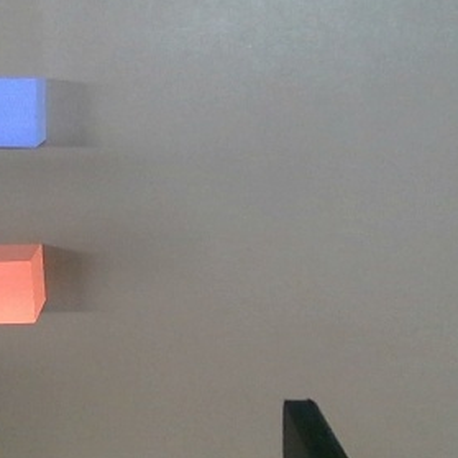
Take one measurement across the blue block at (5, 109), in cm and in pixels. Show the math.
Real size ≈ 5.9 cm
Opposite edges: (5, 77), (5, 146)
Size in pixels = 146 - 77 = 69 px
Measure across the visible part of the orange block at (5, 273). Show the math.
Real size ≈ 7.6 cm
Opposite edges: (5, 245), (5, 324)
Size in pixels = 324 - 245 = 79 px
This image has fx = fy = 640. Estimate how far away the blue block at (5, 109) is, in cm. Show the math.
Depth = focal length × real size / size in pixels = 640 × 5.9 / 69 = 54.7 cm
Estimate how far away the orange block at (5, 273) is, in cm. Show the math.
Depth = focal length × real size / size in pixels = 640 × 7.6 / 79 = 61.6 cm
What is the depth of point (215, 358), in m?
0.656
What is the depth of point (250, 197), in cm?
62.3
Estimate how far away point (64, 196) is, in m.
0.626
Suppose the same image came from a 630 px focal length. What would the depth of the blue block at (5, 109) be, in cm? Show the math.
Depth = focal length × real size / size in pixels = 630 × 5.9 / 69 = 53.9 cm
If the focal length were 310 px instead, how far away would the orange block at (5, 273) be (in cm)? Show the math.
Depth = focal length × real size / size in pixels = 310 × 7.6 / 79 = 29.8 cm
